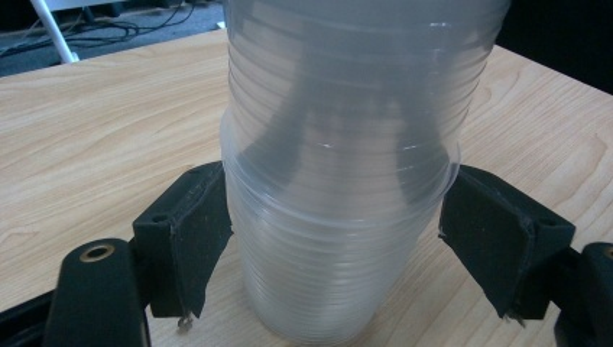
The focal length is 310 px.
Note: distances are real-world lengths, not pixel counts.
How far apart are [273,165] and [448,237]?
6.7cm

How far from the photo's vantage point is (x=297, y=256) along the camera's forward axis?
7.8 centimetres

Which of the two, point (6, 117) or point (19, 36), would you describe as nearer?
point (6, 117)

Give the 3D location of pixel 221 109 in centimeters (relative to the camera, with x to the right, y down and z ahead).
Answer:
(-7.1, -5.4, 26.2)

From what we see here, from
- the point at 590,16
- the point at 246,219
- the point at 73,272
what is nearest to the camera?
the point at 73,272

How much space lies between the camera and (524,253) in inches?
2.76

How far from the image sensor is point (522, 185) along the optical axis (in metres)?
0.223

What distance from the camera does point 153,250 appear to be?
0.222 feet

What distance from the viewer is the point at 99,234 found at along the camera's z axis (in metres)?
0.176

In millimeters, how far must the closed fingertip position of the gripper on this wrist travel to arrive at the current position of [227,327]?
86

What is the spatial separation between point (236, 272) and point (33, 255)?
0.108 metres

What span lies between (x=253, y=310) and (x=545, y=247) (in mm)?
124

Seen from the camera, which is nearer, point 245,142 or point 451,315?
point 245,142

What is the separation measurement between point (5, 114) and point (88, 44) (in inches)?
63.51

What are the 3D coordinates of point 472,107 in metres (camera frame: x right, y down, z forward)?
(0.152, -0.061, 0.287)

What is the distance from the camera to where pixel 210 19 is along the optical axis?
1.785 metres

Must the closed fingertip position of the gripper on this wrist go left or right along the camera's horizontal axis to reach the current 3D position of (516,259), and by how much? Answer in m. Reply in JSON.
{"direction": "right", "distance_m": 0.039}

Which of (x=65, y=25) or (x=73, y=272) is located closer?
(x=73, y=272)

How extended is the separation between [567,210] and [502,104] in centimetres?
12.4

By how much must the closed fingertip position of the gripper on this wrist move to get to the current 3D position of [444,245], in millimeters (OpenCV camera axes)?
(72, 35, 72)

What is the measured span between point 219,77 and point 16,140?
0.159m

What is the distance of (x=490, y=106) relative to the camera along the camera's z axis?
0.290 m

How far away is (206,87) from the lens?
28.2 cm

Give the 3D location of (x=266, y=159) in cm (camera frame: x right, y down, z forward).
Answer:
(-0.8, -0.3, 6.4)

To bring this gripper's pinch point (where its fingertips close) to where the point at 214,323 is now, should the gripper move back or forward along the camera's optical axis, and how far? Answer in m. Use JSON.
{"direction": "forward", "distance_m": 0.034}

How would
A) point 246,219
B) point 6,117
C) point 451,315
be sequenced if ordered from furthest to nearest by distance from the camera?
point 6,117
point 451,315
point 246,219

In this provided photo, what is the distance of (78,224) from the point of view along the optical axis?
0.588 ft
